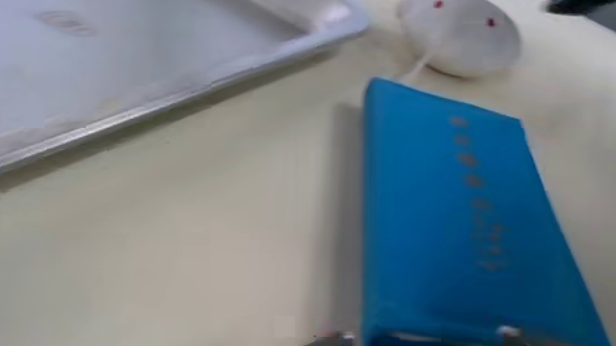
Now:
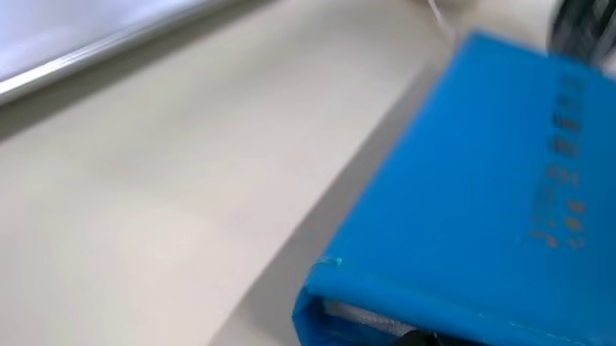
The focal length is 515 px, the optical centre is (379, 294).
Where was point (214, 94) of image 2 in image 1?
[259, 129]
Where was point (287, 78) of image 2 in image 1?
[313, 124]
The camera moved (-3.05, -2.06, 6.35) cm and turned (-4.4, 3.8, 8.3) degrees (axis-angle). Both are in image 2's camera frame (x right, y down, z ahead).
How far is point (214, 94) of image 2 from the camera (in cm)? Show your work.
In image 1: (259, 129)
Lens distortion: small
Corrected for the turn = (259, 129) rotated by (4.4, -3.8, -8.3) degrees = (192, 103)
Disparity in x = 192 - 214 = -22 px
Pixels from centre = 192 - 379 = -187 px
Depth = (focal length * move right - pixels from centre * move ahead) / disparity = (515 * (-3.05) - (-187) * 6.35) / (-22) = (-1570.75 - (-1187.45)) / (-22) = -383.3 / (-22) = 17.4 cm
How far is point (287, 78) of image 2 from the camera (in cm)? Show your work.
In image 1: (313, 124)
Lens distortion: small
Corrected for the turn = (313, 124) rotated by (4.4, -3.8, -8.3) degrees = (248, 91)
Disparity in x = 248 - 287 = -39 px
Pixels from centre = 248 - 379 = -131 px
Depth = (focal length * move right - pixels from centre * move ahead) / disparity = (515 * (-3.05) - (-131) * 6.35) / (-39) = (-1570.75 - (-831.85)) / (-39) = -738.9 / (-39) = 18.9 cm
